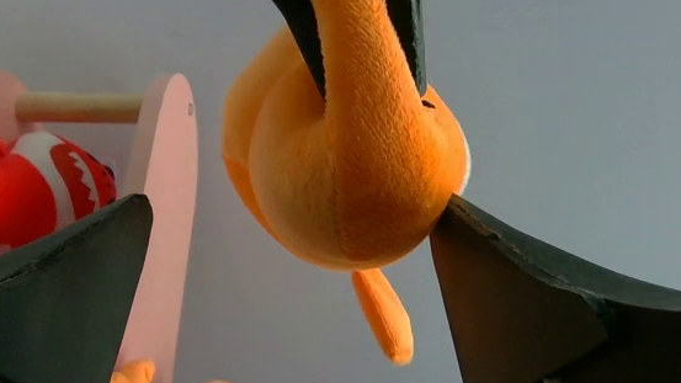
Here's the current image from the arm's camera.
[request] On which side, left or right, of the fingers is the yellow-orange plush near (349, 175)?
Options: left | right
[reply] right
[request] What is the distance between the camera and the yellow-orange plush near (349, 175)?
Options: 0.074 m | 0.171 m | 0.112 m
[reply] 0.112 m
